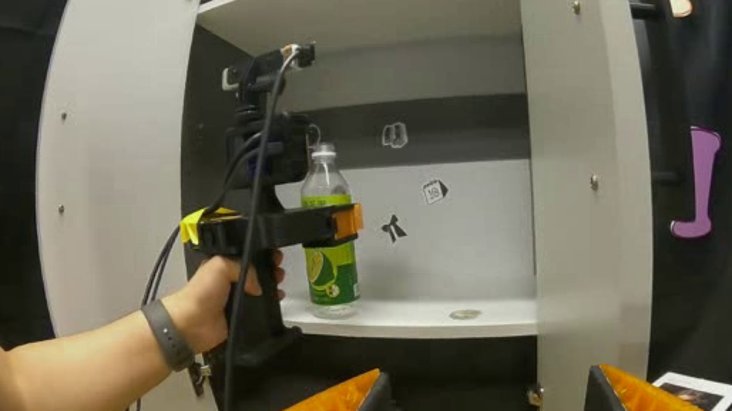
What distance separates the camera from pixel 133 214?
1.697 ft

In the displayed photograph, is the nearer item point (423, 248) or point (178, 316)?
point (178, 316)

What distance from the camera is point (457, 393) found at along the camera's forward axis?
653 mm

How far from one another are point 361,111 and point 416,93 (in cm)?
10.8

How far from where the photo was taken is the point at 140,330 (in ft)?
1.05

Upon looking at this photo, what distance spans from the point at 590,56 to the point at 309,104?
0.70 meters

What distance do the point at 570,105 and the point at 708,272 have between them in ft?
3.10

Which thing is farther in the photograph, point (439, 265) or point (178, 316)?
point (439, 265)

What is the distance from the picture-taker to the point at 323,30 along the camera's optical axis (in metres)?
0.69

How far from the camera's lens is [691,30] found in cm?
80.7

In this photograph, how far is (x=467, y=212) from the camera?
0.72m

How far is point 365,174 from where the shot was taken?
0.79 m

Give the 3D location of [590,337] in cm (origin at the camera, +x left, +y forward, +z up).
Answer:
(-11.7, 21.0, -8.3)

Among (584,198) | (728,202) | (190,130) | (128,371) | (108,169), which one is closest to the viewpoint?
(584,198)

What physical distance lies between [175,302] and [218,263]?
54mm

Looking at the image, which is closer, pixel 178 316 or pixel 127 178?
pixel 178 316

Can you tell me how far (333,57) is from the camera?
0.81 metres

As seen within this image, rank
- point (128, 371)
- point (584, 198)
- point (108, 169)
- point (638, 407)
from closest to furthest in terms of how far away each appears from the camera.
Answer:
point (638, 407) → point (584, 198) → point (128, 371) → point (108, 169)

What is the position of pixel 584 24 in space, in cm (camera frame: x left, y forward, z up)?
(-10.1, 18.2, 10.1)

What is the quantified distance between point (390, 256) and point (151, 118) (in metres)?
0.47

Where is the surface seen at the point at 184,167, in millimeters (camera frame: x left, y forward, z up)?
(272, 624, 62)

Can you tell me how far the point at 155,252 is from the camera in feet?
1.83

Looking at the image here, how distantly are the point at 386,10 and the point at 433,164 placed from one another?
0.30 meters
